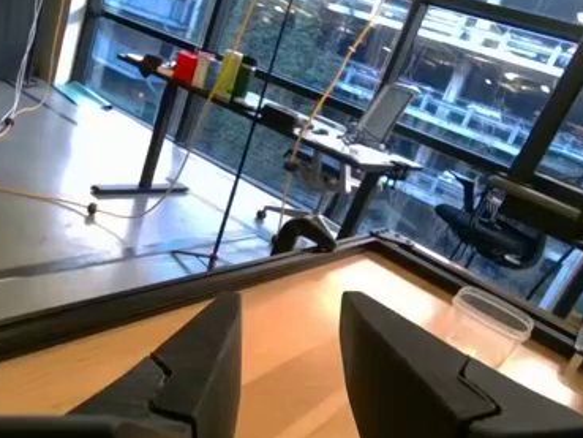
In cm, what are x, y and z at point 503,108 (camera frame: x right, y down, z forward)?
(123.8, -65.2, 318.4)

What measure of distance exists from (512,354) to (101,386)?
21.07 inches

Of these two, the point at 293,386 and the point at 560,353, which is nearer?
the point at 293,386

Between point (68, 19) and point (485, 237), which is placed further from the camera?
point (68, 19)

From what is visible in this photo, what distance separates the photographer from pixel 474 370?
0.072 meters

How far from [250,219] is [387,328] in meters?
3.204

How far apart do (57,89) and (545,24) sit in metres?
3.795

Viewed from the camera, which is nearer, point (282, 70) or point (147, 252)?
point (147, 252)

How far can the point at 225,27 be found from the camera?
3.848 metres

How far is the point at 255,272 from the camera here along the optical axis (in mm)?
554

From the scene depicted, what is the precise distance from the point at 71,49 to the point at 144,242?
8.890ft

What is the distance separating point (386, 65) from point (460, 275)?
2.778m

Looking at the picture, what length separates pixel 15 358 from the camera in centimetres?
31.5

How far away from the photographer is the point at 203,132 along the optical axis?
3913mm

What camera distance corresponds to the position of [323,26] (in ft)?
11.554

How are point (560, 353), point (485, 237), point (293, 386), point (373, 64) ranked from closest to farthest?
point (293, 386)
point (560, 353)
point (485, 237)
point (373, 64)

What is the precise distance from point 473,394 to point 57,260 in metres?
2.223

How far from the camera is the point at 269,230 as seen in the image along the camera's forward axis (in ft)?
10.559

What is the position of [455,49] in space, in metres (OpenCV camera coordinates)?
(0.983, -1.025, 3.243)

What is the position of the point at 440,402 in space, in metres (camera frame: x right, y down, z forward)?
(0.018, 0.022, 0.064)

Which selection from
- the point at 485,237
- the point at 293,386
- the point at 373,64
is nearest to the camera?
the point at 293,386

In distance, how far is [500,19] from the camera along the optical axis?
3039 millimetres

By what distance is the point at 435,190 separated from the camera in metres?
3.340
